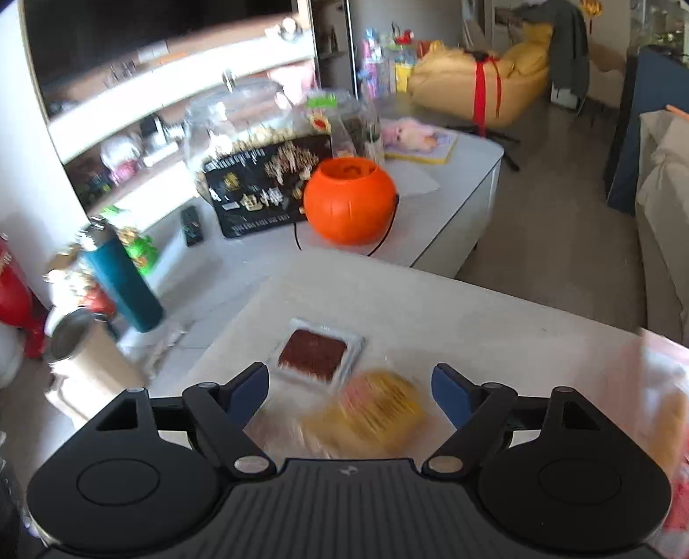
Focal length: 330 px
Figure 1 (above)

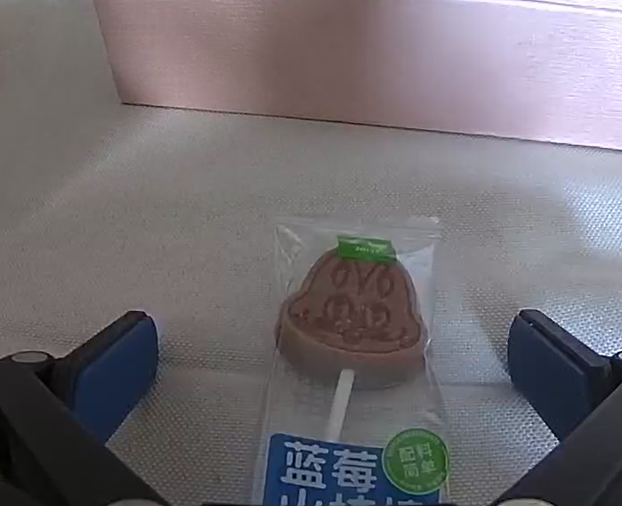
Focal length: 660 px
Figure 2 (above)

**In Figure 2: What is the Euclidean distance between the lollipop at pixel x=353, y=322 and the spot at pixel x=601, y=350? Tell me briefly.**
Roughly 0.2 feet.

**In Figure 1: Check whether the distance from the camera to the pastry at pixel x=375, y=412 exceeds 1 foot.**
No

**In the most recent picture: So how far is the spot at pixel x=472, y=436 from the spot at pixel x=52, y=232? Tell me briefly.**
About 0.4 feet.

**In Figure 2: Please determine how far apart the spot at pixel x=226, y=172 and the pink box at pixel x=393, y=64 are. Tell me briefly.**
Best guess: 0.2 feet.

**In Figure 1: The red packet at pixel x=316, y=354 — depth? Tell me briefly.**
0.9 feet or so.

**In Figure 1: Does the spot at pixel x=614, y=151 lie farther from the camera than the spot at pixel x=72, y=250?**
Yes

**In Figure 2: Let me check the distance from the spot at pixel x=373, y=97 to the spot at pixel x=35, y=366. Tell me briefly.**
About 0.5 feet apart.

